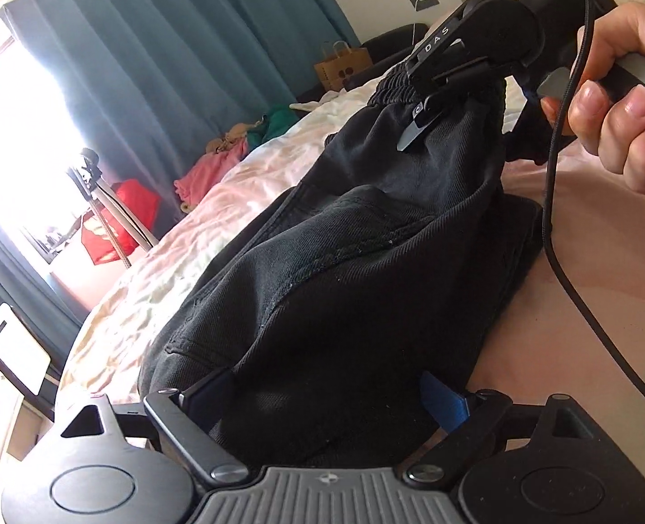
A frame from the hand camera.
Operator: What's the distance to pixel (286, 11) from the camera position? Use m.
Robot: 1.645
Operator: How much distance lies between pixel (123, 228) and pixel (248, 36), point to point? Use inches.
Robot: 51.6
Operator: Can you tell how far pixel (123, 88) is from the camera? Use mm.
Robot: 1402
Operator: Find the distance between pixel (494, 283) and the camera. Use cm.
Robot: 17.8
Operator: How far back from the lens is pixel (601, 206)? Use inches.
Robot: 7.4
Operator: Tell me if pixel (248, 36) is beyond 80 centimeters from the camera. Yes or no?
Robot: Yes.
